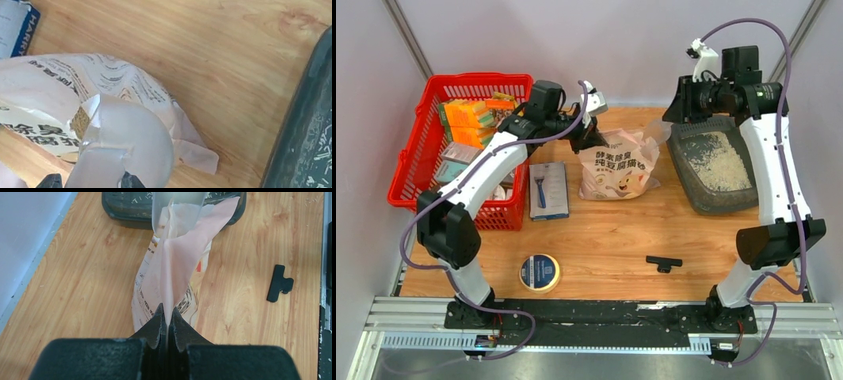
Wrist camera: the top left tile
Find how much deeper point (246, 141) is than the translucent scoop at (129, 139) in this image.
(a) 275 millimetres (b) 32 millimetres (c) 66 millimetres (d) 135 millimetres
(a) 275 millimetres
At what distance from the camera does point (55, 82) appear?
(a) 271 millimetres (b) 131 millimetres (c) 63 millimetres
(a) 271 millimetres
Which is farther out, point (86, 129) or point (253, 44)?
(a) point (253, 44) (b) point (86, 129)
(a) point (253, 44)
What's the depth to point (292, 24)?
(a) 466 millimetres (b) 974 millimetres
(a) 466 millimetres
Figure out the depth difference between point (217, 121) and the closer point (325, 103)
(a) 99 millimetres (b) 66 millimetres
(a) 99 millimetres
